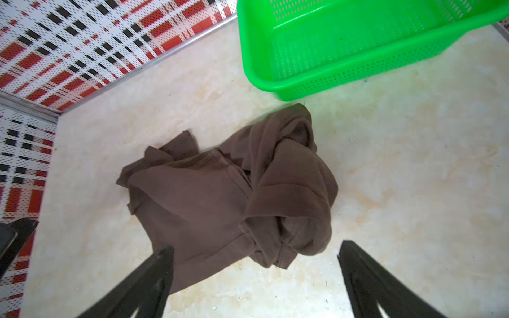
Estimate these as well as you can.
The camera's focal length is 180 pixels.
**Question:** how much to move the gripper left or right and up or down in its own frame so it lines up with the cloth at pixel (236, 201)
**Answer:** 0.028 m to the left, 0.076 m down

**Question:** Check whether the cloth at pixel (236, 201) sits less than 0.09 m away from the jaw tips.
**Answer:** No

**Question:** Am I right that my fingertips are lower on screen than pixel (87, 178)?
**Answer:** Yes

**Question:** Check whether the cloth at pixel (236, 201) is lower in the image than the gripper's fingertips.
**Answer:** No

